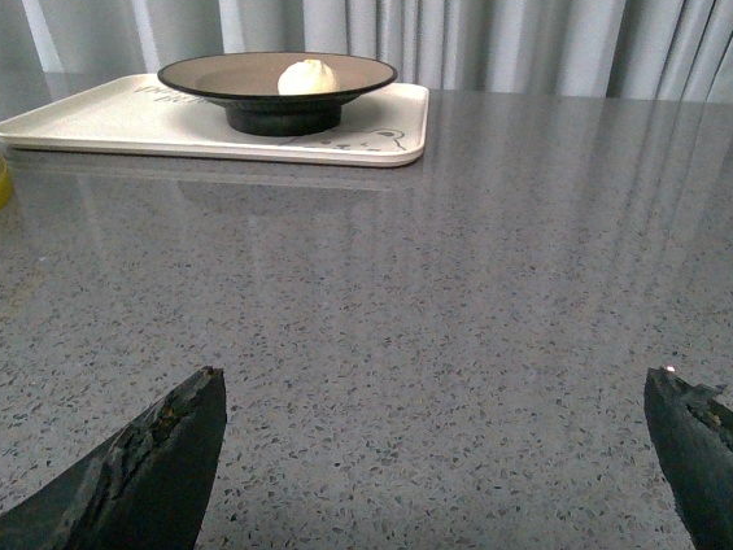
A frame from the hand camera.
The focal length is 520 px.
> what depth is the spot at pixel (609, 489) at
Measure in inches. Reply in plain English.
The distance between the lens and the spot at pixel (609, 489) is 6.5in.
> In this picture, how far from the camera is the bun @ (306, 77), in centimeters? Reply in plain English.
The distance between the lens and the bun @ (306, 77) is 46.7cm.
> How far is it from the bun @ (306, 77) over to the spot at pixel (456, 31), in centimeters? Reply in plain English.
The actual distance between the bun @ (306, 77) and the spot at pixel (456, 31) is close to 27.7cm.
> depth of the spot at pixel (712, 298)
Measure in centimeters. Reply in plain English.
Along the camera's viewing axis, the spot at pixel (712, 298) is 26.2cm out.
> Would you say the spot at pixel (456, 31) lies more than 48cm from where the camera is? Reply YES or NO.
YES
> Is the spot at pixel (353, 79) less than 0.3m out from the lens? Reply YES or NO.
NO
